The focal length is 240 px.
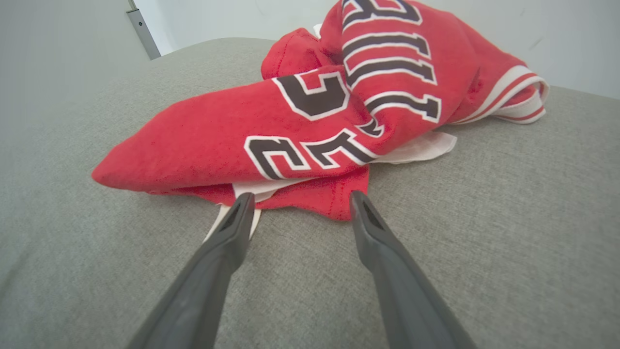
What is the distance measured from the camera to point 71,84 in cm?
73.9

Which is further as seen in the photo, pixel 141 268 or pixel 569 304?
pixel 141 268

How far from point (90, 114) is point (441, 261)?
383 mm

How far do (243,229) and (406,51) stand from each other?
4.70 inches

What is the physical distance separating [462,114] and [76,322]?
25.3 cm

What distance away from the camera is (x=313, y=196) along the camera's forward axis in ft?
0.416

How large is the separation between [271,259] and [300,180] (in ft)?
0.143

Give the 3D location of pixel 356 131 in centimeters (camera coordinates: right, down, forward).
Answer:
(2.4, -3.3, 12.8)

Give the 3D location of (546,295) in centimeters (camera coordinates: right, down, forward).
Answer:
(9.5, 4.2, 9.1)

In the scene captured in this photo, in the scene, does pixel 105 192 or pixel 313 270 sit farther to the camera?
pixel 105 192

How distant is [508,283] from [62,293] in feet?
0.768

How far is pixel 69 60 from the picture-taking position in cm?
71.0

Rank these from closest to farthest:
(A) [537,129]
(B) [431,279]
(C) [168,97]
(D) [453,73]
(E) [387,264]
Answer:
(E) [387,264]
(B) [431,279]
(D) [453,73]
(A) [537,129]
(C) [168,97]

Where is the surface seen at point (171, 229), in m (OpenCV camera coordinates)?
(-0.084, 0.022, 0.142)

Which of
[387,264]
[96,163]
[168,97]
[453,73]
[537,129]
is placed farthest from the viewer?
[168,97]

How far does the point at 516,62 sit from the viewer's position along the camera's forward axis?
0.149m

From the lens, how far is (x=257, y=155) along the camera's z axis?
12.2 centimetres

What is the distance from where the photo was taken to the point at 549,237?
0.347ft

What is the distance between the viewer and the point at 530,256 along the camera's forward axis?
10.2 centimetres

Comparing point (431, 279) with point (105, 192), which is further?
point (105, 192)

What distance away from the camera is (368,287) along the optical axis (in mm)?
104

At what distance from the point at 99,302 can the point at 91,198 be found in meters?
0.090

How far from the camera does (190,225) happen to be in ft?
0.463
